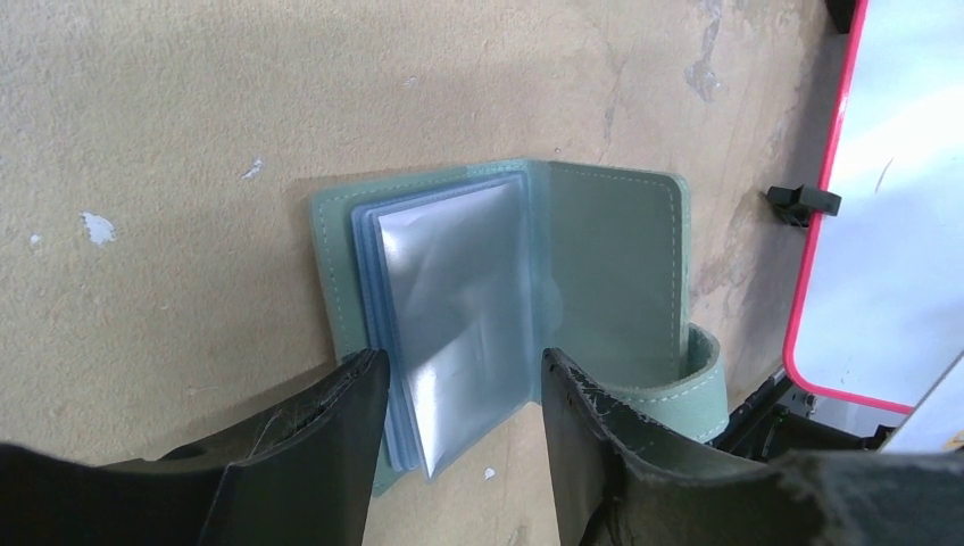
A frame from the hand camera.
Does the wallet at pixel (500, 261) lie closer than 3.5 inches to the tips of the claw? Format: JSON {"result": true}
